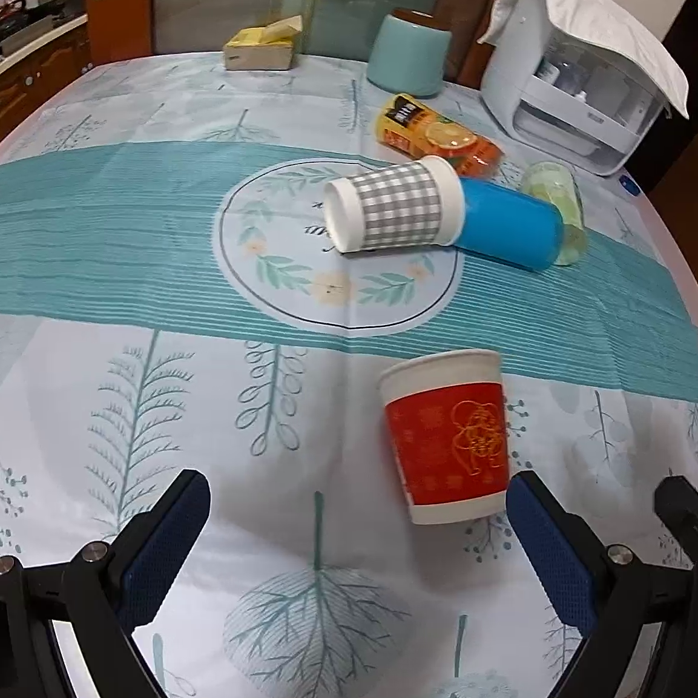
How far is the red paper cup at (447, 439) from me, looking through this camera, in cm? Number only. 16.1
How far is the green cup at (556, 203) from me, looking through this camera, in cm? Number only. 28.3
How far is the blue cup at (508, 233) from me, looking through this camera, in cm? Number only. 25.8
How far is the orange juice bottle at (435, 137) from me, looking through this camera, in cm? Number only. 30.0
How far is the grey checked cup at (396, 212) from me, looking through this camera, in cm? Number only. 22.9
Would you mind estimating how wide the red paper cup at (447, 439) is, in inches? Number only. 2.2
